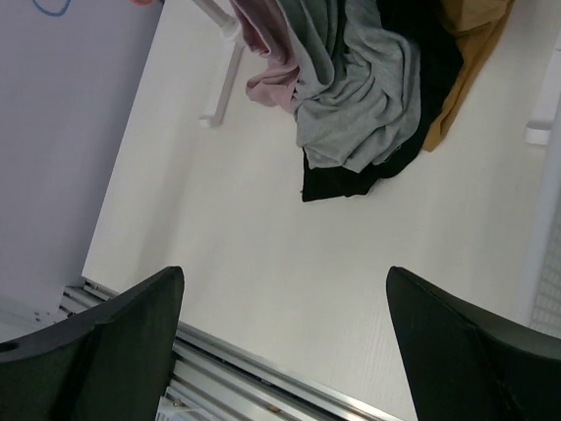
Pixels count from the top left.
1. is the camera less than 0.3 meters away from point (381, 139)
Nope.
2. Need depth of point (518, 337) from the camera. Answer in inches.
About 3 inches.
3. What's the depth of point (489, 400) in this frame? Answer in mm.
About 72 millimeters.
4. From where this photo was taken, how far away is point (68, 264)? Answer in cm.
About 86 centimeters.
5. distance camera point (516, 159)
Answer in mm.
About 390 millimeters.
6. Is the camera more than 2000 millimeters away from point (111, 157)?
Nope.
